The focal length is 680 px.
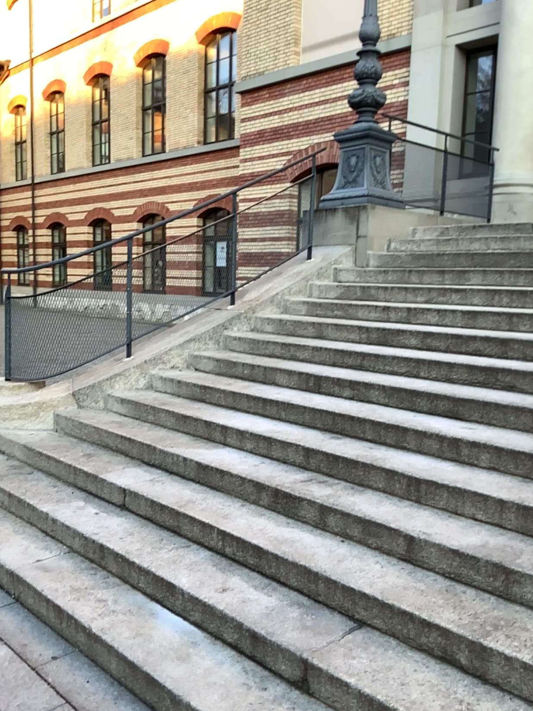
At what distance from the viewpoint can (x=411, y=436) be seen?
11.9 feet

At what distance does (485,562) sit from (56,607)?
1.89 metres

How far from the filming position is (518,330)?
4.35 meters

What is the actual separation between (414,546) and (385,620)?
39cm

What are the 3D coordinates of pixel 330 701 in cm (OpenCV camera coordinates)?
(22, 118, 232)

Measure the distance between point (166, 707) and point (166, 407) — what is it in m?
2.55

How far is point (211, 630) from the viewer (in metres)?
2.76

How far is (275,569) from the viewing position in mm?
2957

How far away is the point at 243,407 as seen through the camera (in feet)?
14.6

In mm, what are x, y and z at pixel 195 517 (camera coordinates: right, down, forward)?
(-353, 805, 3377)

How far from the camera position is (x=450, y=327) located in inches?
182

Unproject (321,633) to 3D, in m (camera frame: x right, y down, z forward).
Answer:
(0.20, 1.04, 2.53)

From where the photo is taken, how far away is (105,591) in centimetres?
313

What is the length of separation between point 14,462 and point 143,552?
72.9 inches

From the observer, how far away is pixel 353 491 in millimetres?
3303

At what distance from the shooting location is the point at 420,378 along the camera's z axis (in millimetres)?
4156

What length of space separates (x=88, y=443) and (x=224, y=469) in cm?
130
